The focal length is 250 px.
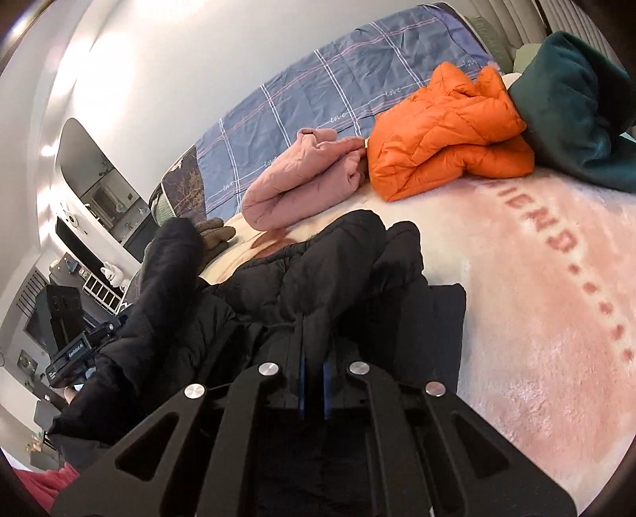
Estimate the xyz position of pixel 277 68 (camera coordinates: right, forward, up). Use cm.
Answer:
(-19.1, 93.0, 94.6)

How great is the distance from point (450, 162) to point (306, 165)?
8.52 inches

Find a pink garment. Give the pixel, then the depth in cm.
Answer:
(302, 183), 40.9 cm

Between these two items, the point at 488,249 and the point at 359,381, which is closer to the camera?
the point at 359,381

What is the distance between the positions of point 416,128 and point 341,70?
0.83 metres

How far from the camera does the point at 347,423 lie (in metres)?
0.07

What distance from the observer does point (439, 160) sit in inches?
9.84

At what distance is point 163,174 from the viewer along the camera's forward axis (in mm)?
1452

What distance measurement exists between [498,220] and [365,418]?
0.712 feet

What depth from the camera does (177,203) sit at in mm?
1366

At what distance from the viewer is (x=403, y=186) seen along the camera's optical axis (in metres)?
0.29

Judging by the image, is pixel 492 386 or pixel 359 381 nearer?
pixel 359 381

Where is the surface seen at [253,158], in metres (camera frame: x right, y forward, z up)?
(-0.296, 1.053, 0.473)

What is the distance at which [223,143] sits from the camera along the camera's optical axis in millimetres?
1095

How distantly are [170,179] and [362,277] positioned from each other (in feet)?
5.32

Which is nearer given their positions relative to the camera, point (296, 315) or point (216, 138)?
point (296, 315)

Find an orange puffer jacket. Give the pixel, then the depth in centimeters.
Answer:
(445, 135), 22.4 centimeters

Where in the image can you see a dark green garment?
(576, 107)

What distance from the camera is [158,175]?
146.7cm

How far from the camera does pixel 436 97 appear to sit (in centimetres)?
27.2
